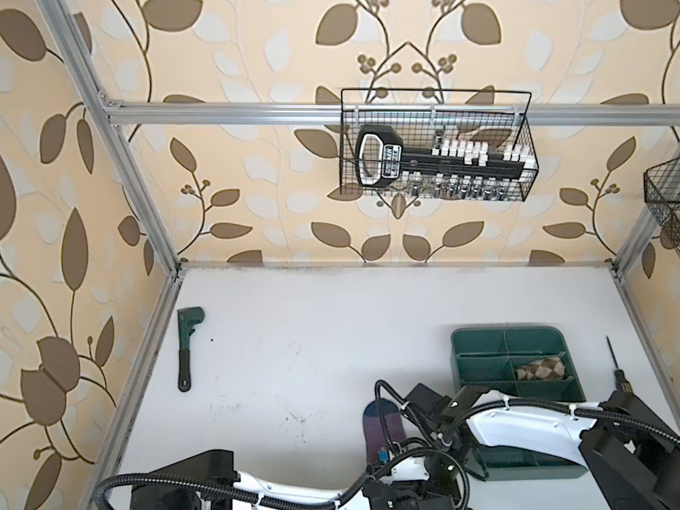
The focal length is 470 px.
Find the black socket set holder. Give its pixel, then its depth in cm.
(381, 159), 85.1 cm
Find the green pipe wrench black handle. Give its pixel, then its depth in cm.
(186, 316), 110.4 cm
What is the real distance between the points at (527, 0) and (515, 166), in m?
0.268
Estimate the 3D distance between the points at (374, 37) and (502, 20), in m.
0.225
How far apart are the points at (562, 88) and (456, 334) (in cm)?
51.9
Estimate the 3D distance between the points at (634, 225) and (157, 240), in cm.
118.5
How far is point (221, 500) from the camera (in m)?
0.467
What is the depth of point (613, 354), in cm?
104.3
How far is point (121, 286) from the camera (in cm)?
104.3
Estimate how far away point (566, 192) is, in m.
1.091
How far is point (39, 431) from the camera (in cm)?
78.4
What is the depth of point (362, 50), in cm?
85.7
